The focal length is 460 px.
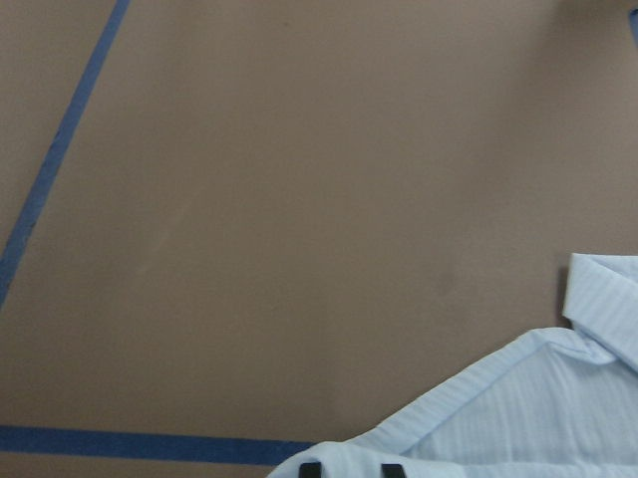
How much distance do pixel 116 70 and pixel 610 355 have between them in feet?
1.097

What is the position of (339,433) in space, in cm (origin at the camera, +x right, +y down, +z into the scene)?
(0.9, 8.5, 20.4)

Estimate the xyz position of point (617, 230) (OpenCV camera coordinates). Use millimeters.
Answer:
(175, -7, 272)

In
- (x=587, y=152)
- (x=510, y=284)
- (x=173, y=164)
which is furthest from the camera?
(x=587, y=152)

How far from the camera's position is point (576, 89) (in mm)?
331

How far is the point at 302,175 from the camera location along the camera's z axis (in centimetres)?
27.3

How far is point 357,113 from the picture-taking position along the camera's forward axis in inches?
11.90

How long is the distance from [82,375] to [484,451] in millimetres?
182

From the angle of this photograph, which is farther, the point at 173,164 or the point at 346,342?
the point at 173,164

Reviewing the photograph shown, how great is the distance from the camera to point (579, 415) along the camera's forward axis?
0.215 meters

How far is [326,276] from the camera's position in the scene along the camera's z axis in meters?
0.242

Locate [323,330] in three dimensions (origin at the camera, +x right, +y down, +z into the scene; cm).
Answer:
(0.2, 4.3, 22.7)

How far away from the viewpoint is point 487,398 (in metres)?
0.216

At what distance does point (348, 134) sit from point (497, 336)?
148 mm

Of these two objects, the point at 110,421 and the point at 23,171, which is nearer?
the point at 110,421

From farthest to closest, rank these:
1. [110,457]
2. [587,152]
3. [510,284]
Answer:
[587,152]
[510,284]
[110,457]

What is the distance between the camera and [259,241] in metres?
0.249

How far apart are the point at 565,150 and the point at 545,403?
167 mm

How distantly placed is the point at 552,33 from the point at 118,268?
14.09 inches

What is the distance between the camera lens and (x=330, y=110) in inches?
11.88

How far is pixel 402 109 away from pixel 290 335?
0.172 metres

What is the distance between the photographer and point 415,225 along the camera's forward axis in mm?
263

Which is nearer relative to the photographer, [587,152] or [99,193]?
[99,193]
